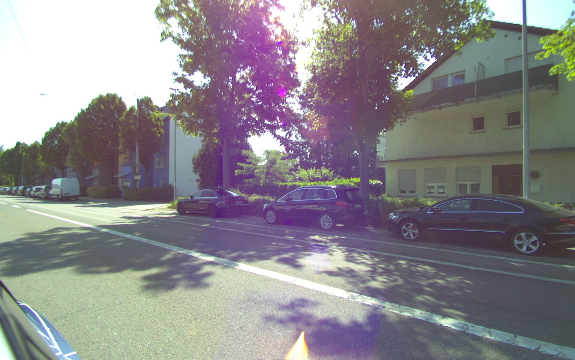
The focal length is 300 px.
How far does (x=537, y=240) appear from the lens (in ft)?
22.8

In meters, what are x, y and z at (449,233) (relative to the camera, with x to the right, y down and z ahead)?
(4.55, 1.45, 8.19)

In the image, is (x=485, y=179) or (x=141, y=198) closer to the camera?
(x=485, y=179)

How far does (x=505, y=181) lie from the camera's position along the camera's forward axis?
15.5 meters

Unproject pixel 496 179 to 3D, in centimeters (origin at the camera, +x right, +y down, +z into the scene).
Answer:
(1155, 3, 1616)

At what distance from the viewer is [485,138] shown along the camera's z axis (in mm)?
16236

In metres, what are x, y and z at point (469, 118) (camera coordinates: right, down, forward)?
(10.56, -3.33, 16.88)

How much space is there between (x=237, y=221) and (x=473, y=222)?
9.48 metres

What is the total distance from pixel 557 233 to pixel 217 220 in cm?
1224

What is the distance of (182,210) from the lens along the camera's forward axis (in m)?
17.1

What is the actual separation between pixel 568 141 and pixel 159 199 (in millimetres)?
33396

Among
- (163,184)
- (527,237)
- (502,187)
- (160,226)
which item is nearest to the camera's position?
(527,237)

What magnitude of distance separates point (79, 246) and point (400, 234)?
8.76 metres

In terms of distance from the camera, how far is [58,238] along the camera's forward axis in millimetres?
8409

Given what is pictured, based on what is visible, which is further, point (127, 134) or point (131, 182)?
point (131, 182)

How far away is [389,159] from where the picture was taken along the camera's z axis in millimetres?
20538

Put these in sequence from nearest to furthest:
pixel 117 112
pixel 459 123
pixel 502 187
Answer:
pixel 502 187 < pixel 459 123 < pixel 117 112

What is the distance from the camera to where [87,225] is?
440 inches

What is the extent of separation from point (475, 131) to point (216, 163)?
1834 centimetres

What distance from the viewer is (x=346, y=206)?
10.6m

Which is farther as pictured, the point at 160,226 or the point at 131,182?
the point at 131,182

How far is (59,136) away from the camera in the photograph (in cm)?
5239

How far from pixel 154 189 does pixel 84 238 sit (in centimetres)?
2603
